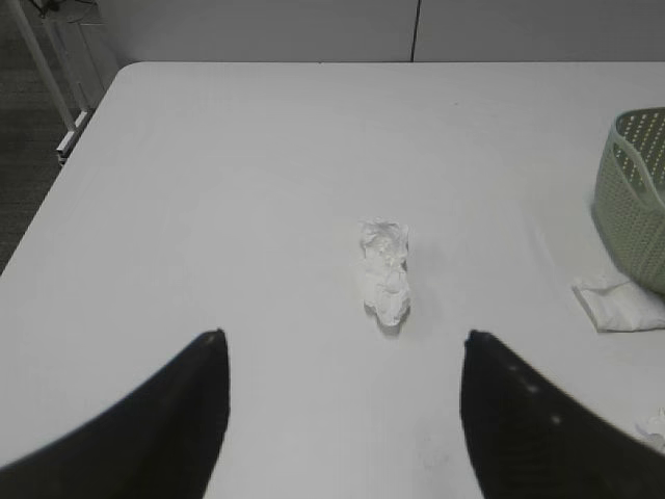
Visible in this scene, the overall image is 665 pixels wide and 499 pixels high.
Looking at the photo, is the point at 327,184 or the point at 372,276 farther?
the point at 327,184

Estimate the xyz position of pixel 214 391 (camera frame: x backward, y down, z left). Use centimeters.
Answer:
(-10.7, 3.3, 2.5)

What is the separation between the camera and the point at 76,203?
1.654ft

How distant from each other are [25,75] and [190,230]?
1.994 metres

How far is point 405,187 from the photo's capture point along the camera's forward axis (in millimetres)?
527

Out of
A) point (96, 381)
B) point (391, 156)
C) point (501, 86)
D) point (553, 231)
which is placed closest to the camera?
point (96, 381)

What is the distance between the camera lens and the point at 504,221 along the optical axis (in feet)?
1.624

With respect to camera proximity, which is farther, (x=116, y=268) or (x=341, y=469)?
(x=116, y=268)

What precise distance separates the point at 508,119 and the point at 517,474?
58.1 cm

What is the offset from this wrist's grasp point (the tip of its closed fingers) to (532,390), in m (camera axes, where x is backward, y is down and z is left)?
(0.030, -0.005, -0.032)

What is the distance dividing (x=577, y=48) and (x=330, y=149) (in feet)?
1.243

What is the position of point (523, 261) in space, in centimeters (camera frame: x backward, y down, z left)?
(-46.1, 2.4, -16.9)

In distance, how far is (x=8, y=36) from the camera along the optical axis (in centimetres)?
223.8

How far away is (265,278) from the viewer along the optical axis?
0.444 metres

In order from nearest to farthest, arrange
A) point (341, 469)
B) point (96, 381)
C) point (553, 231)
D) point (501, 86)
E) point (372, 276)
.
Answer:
point (341, 469) < point (96, 381) < point (372, 276) < point (553, 231) < point (501, 86)

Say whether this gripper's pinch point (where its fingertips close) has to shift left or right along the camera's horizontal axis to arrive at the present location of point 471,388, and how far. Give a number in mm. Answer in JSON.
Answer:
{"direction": "right", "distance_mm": 27}

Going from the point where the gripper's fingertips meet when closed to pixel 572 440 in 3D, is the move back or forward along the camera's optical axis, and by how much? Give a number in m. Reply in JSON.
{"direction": "back", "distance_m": 0.045}

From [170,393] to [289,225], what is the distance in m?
0.401

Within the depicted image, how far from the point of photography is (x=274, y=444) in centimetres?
34.8

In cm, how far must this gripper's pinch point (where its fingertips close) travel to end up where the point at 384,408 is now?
26.4

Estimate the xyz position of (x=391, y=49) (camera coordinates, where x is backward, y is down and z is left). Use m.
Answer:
(-0.684, -0.248, -0.074)

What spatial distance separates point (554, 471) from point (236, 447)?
0.310 m

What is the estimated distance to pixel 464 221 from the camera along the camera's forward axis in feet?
1.622

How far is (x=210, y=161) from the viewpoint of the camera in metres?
0.550

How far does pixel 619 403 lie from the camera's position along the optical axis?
0.370 meters

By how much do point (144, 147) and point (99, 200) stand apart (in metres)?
0.088

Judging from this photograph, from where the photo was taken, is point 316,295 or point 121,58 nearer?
point 316,295
